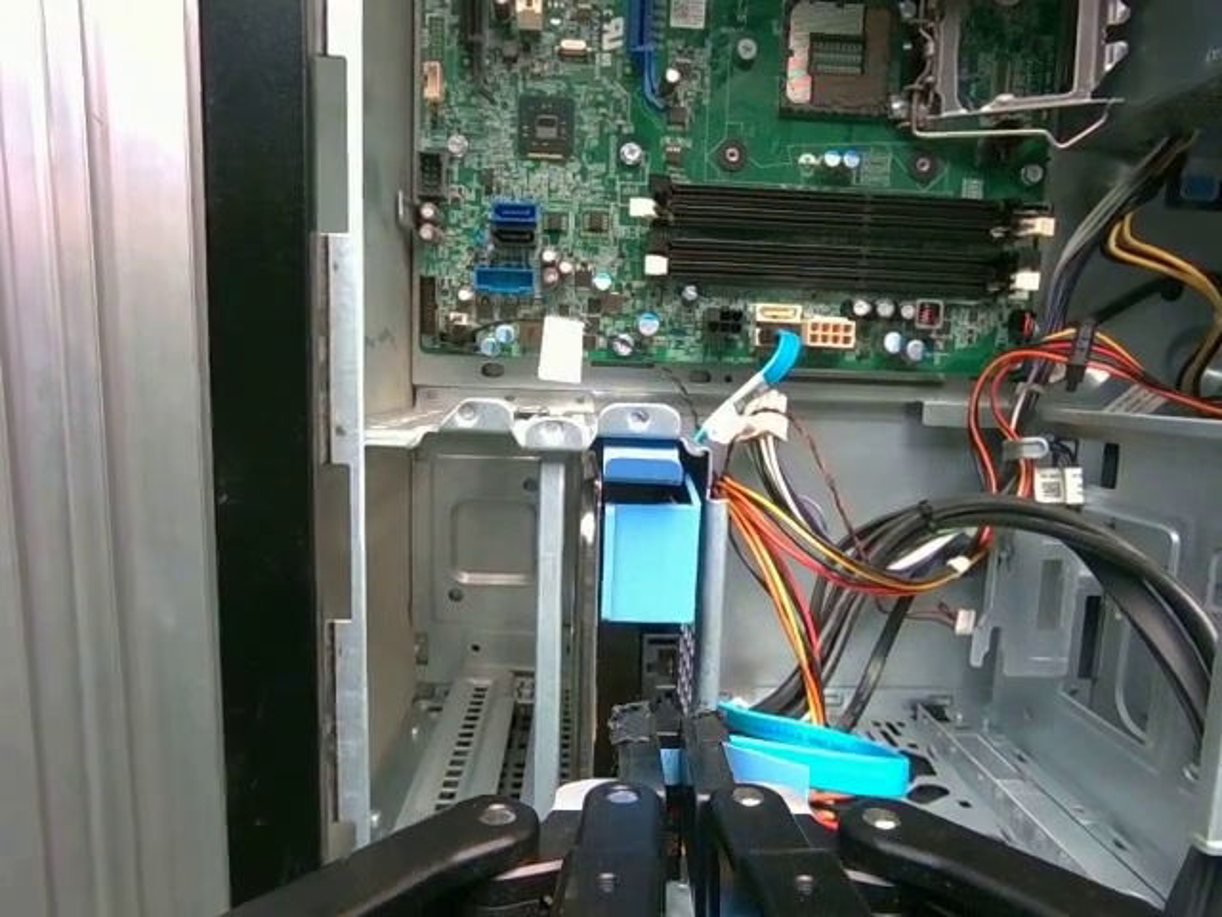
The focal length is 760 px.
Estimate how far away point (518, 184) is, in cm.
29.4
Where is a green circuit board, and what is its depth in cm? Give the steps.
Pixel: (541, 113)
Edge pixels: (421, 173), (1042, 190)
Size in the image = sqrt((1042 - 421)^2 + (190 - 173)^2) = 621 px
True size: about 24.5 cm
Distance = focal length * true size / size in the image = 760 * 24.5 / 621 = 30.0 cm
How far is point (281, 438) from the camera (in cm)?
14.4
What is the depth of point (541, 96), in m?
0.29
